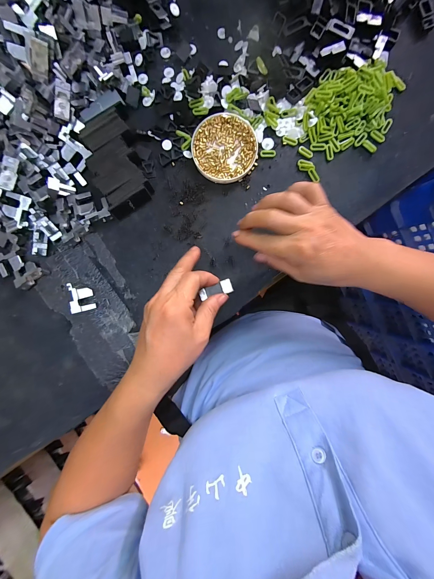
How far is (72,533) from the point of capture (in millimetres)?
215

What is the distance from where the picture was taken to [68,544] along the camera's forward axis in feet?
0.689

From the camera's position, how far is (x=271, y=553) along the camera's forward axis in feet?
0.500

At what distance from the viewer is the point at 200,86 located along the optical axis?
286mm

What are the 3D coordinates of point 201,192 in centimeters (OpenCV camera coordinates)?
(-1.9, -11.8, 29.6)

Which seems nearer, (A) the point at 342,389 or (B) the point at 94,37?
(A) the point at 342,389

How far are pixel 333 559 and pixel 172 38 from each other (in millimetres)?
490

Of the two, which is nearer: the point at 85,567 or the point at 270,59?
the point at 85,567

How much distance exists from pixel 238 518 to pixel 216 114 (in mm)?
382

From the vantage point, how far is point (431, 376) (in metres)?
0.469

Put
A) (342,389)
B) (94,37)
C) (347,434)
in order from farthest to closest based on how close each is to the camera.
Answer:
1. (94,37)
2. (342,389)
3. (347,434)

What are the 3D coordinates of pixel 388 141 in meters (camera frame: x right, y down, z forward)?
(0.210, -0.181, 0.297)

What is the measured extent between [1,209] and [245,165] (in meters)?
0.282

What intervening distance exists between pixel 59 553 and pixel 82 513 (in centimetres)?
2.7

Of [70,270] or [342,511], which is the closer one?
[342,511]

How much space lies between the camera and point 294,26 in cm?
27.1

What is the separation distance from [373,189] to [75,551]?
0.474 m

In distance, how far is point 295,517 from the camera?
0.162 meters

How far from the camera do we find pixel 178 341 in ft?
0.696

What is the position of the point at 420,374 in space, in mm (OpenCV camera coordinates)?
(424, 176, 506)

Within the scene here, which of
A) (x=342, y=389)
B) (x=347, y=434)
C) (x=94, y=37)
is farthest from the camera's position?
(x=94, y=37)

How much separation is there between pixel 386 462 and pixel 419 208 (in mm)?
333

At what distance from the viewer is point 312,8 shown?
0.265 m
